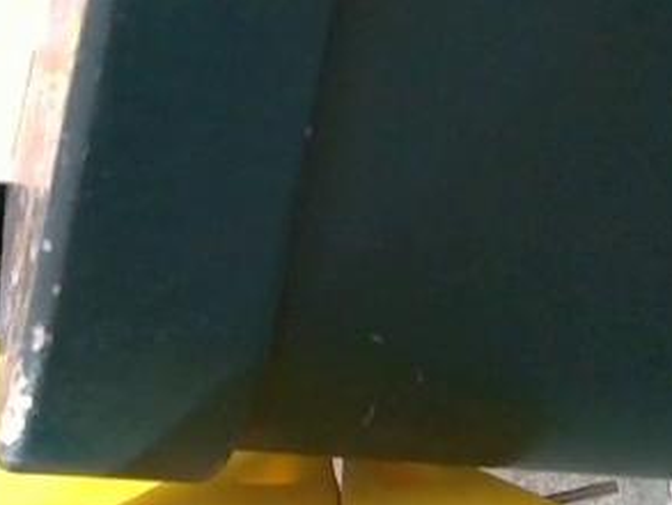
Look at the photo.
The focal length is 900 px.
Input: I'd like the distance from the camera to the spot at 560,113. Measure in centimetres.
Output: roughly 6.5 centimetres
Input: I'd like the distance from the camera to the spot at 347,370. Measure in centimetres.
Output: roughly 6.8 centimetres
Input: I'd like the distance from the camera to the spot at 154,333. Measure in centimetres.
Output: roughly 6.3 centimetres
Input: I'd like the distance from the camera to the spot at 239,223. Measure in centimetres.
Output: roughly 6.2 centimetres
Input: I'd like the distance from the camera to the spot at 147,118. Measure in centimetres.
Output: roughly 6.0 centimetres
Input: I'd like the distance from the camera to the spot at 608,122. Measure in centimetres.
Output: roughly 6.6 centimetres
